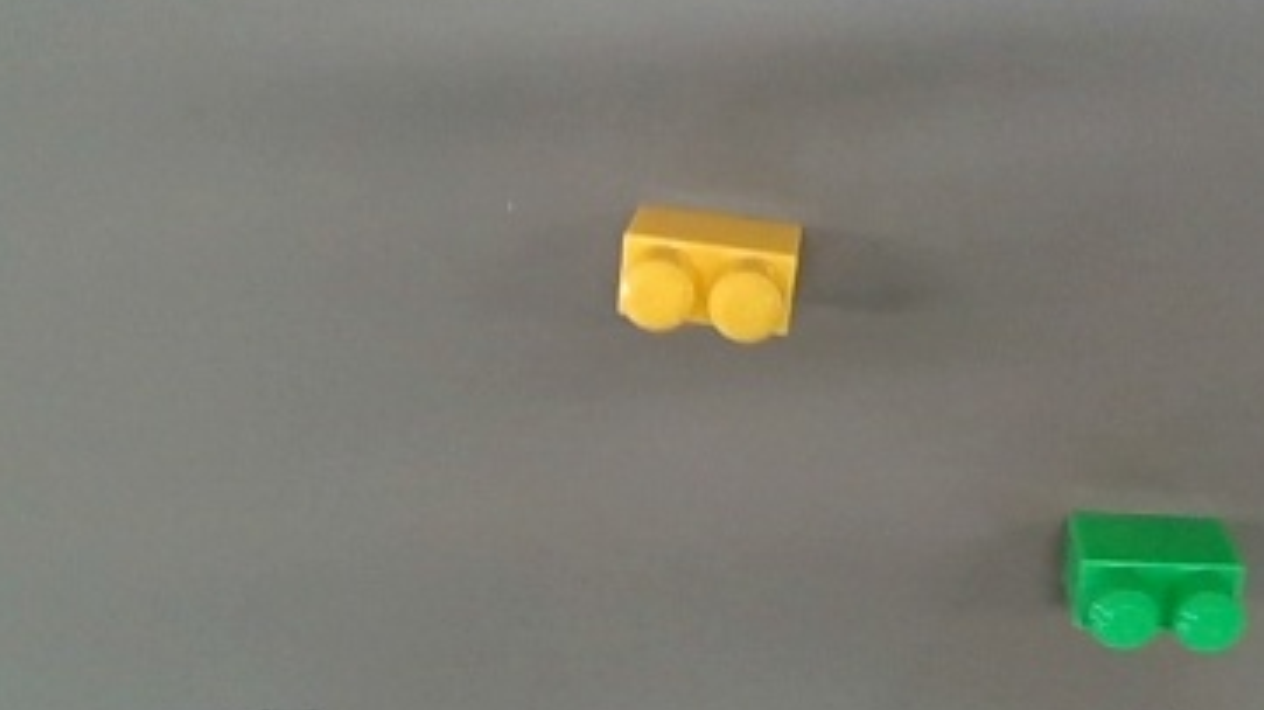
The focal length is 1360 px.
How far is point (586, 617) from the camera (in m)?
0.575
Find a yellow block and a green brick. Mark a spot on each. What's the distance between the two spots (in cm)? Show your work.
Yellow block: pixel (716, 271), depth ≈ 48.5 cm
Green brick: pixel (1143, 575), depth ≈ 52.1 cm
Gap in the image plane ≈ 20.0 cm
Depth gap = 52.1 − 48.5 = 3.6 cm
Straight-line distance = √(gap in the image plane² + depth gap²) = √(20.0² + 3.6²) = 20.3 cm
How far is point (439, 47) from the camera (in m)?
0.498
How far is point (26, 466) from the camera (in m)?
0.555
